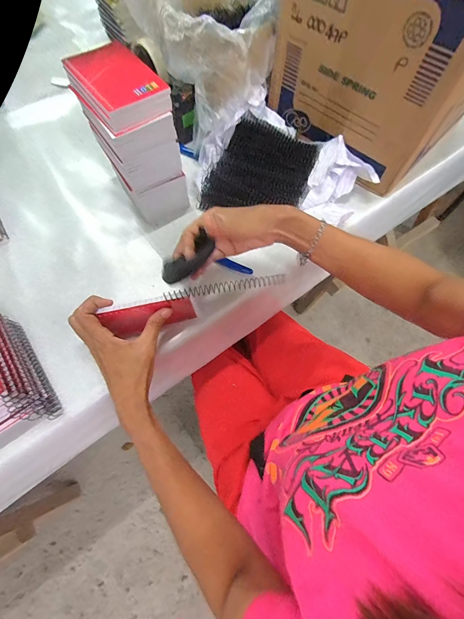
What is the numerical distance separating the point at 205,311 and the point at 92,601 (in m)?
0.987

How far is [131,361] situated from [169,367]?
155 millimetres

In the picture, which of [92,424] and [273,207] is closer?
[273,207]

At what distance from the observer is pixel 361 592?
0.154 metres

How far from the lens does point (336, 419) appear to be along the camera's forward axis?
283 millimetres

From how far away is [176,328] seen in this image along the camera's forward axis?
1.377 feet

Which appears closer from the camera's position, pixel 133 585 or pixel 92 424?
pixel 92 424

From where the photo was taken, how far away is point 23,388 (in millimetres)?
322

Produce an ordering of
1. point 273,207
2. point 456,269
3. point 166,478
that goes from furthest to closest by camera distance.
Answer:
point 456,269 → point 273,207 → point 166,478

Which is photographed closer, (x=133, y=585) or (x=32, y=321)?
(x=32, y=321)

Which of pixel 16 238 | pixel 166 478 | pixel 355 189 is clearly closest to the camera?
pixel 166 478

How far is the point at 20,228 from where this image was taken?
480 mm

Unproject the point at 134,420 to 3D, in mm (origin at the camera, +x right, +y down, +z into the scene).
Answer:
(-108, 123, 328)

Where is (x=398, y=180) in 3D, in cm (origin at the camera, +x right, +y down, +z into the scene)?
(28.1, -21.9, 49.9)

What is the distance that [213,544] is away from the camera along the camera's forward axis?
293mm

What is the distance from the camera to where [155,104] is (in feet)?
1.138

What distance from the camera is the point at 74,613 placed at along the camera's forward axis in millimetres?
821

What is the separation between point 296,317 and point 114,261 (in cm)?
93.6

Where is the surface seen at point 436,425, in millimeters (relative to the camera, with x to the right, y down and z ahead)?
(145, 82, 209)

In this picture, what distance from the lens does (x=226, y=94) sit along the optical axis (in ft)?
1.521

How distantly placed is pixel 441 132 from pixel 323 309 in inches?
33.25

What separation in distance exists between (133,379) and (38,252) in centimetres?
28.4

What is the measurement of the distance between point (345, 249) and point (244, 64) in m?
0.315
